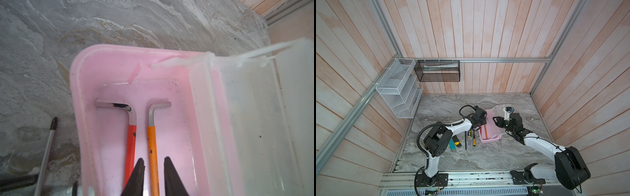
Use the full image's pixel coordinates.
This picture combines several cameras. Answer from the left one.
From fingertips to the red hex key seen at <131, 135>, what's the distance? [centimetres] Roughly is fine. Digits only.
5

From the tips of the fingers, how far forward along the approach axis is the orange hex key seen at <152, 144>? [centimetres] Roughly is fine. Digits only.
5

